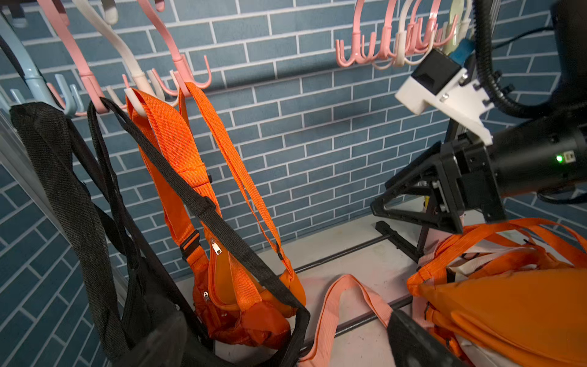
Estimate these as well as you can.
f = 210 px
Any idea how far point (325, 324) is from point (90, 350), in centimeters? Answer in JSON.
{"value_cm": 55}
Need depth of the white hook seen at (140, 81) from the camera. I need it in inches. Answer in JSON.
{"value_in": 10}
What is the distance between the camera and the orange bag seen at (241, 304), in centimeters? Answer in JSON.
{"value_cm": 32}
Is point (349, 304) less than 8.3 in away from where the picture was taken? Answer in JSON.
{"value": false}
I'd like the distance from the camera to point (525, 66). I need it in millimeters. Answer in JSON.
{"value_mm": 549}
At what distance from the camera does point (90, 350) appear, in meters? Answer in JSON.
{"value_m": 0.47}
